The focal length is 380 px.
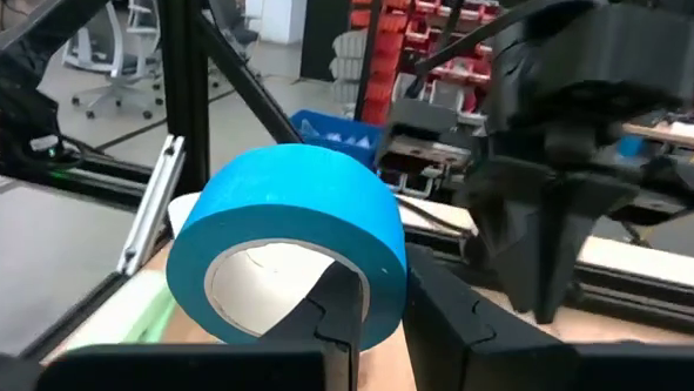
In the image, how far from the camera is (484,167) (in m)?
0.195

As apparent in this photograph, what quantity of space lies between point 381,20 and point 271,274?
2268 millimetres

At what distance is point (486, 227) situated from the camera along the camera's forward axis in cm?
22.2

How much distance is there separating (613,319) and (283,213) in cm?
47.0

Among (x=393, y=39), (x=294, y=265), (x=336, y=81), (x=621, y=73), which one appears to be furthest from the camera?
(x=336, y=81)

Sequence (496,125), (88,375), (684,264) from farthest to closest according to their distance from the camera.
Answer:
(684,264) → (496,125) → (88,375)

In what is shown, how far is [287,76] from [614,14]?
4486mm

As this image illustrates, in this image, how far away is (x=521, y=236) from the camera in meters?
0.193

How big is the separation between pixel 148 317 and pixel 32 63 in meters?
0.356

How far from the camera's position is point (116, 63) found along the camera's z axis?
10.446ft

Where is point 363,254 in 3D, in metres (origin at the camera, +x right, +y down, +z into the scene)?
(0.004, 0.013, 0.086)

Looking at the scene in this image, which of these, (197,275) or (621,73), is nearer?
(197,275)

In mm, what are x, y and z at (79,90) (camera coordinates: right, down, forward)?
(-2439, -953, 3388)

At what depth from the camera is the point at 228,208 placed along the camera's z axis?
3.26 inches

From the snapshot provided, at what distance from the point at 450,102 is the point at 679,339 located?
5.565ft

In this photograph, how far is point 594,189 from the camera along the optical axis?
191mm

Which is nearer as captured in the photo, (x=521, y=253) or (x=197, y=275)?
(x=197, y=275)

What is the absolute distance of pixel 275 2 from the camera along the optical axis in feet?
14.229

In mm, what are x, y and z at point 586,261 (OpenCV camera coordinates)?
(312, 86, 492)

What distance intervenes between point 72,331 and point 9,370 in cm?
4.5

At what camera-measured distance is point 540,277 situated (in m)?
0.194

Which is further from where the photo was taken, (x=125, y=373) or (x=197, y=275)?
(x=197, y=275)

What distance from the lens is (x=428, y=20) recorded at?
6.191 feet
